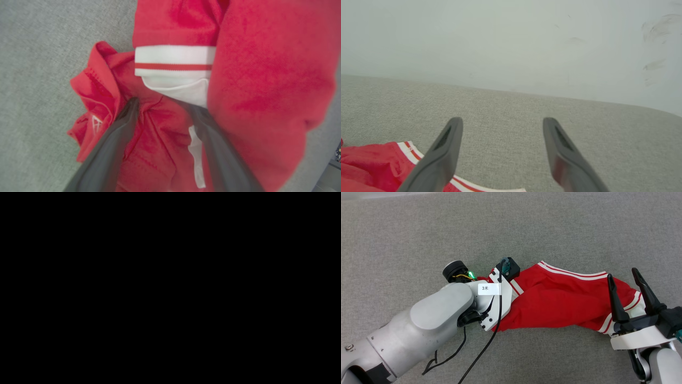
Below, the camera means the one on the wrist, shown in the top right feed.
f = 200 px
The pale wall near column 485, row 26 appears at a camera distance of 53.0 cm.
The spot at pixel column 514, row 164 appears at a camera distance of 22.1 cm.
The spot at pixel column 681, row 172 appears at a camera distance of 24.2 cm.
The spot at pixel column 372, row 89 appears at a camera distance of 35.9 cm.
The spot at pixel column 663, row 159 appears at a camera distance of 26.0 cm.
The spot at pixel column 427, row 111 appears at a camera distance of 29.9 cm.
